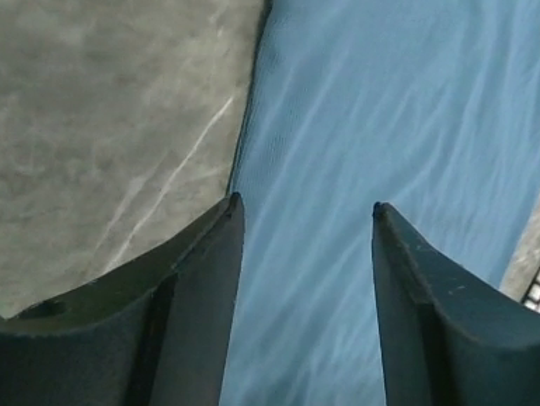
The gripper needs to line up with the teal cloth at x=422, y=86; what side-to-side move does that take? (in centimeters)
5.9 centimeters right.
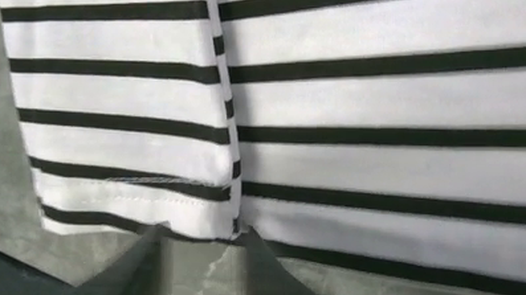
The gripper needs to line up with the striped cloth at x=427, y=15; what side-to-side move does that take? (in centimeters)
5.4 centimeters right.
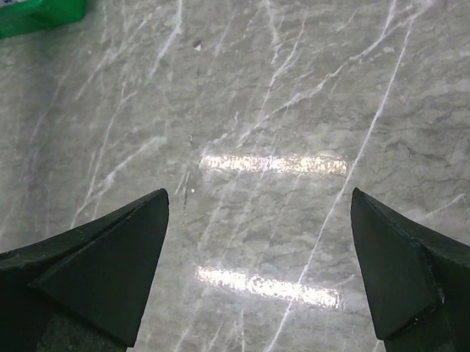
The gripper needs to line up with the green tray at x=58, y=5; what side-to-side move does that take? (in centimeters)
26.4 centimeters left.
